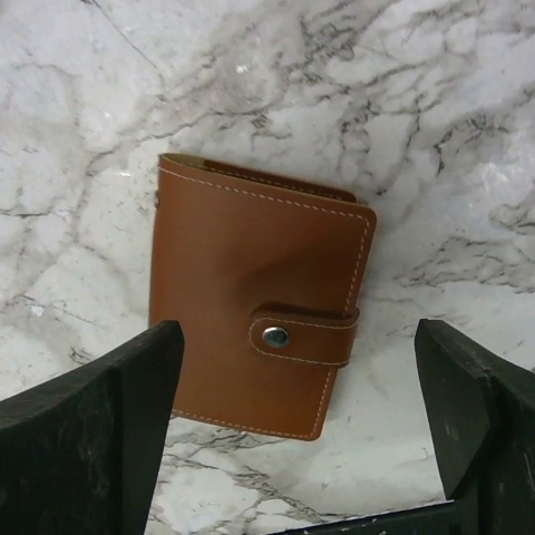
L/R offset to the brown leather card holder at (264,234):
0.5 in left
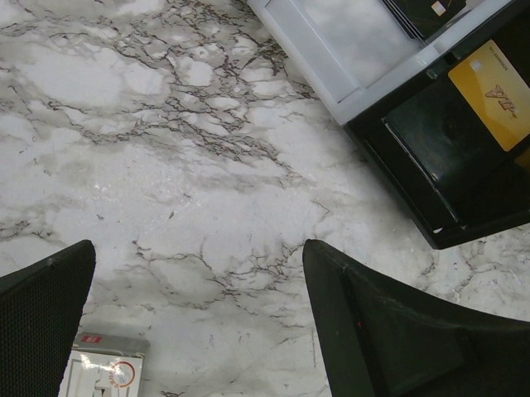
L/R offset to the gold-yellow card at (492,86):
9.8 in right
